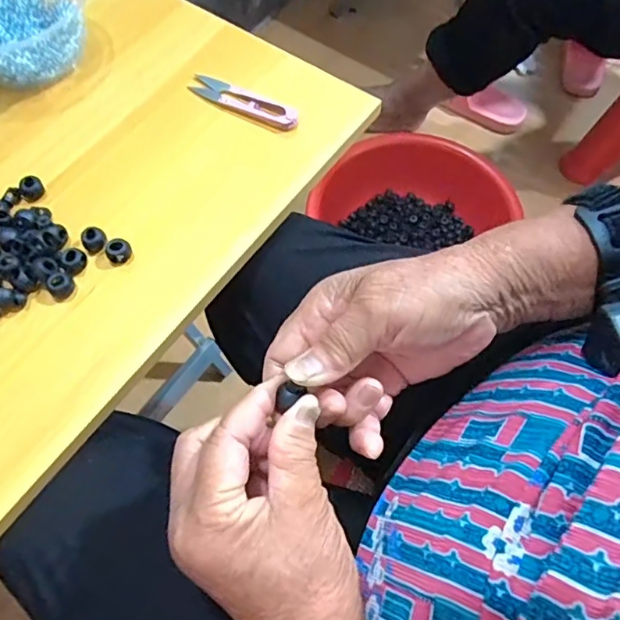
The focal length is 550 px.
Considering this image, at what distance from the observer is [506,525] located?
217mm

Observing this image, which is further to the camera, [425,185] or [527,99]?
[527,99]

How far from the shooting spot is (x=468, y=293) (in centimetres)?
26.6

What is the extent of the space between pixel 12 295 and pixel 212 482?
224 mm

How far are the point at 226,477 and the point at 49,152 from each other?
32.9 centimetres

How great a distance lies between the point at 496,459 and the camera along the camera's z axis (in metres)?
0.250

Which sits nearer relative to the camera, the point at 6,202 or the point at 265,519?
the point at 265,519

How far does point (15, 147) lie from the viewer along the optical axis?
0.441 meters

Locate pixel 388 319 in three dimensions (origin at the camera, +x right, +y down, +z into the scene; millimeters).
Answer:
(38, 5, 262)

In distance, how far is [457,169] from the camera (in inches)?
37.39

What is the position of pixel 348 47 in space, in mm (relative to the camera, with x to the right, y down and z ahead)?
(85, -579, 1207)

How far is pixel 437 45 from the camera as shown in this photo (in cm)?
85.1

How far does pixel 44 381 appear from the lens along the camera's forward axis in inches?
14.48

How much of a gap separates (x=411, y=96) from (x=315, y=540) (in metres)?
0.958

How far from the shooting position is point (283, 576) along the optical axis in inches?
9.07

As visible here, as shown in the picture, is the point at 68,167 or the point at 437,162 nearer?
the point at 68,167

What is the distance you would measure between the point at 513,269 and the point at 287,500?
0.509ft

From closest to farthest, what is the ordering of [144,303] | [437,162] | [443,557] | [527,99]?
[443,557]
[144,303]
[437,162]
[527,99]

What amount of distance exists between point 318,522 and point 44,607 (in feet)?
0.637

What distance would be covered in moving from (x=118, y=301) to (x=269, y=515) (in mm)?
214

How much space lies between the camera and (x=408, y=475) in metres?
0.304

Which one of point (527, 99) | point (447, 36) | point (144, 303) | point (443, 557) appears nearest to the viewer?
point (443, 557)

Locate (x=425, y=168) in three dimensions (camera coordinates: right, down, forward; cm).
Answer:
(20.5, -25.0, 96.7)
